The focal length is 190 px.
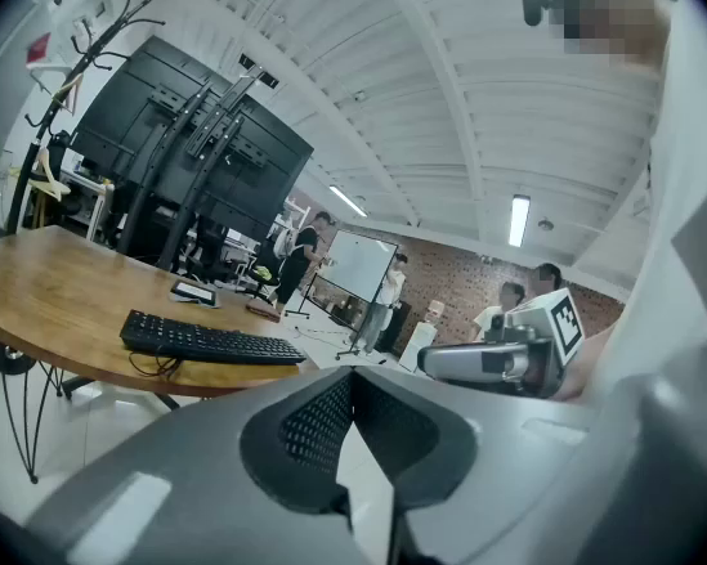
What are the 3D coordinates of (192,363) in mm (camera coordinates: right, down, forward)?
(-316, 162, 302)

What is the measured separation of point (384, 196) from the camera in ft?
12.187

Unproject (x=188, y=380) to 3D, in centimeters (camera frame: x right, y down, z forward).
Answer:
(-29.3, 17.6, 26.3)

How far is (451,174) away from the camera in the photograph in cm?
228.0

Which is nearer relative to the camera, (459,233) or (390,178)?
(390,178)

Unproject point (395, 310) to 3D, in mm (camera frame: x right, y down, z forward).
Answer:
(772, 520, 3462)

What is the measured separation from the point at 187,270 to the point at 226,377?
1451 millimetres

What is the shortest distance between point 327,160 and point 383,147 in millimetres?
1304

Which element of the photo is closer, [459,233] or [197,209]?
[197,209]

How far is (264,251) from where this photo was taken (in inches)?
117.82

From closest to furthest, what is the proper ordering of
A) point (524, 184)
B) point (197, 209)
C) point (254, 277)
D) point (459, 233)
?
point (197, 209) < point (524, 184) < point (254, 277) < point (459, 233)

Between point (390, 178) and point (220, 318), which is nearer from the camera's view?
point (220, 318)

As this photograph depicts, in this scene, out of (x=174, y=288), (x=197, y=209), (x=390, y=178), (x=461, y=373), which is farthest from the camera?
(x=390, y=178)

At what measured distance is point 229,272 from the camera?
1992 mm

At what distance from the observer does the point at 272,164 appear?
93.0 centimetres

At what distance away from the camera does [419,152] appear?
2.178 meters

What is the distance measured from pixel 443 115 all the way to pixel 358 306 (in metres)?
3.561

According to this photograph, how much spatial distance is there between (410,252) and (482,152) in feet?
8.076

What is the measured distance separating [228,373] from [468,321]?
11.700 feet

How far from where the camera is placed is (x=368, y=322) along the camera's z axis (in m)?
2.824

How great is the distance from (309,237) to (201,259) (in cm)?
122.4

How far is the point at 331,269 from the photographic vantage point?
3.077 metres

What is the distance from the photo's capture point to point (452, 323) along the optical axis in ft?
10.408
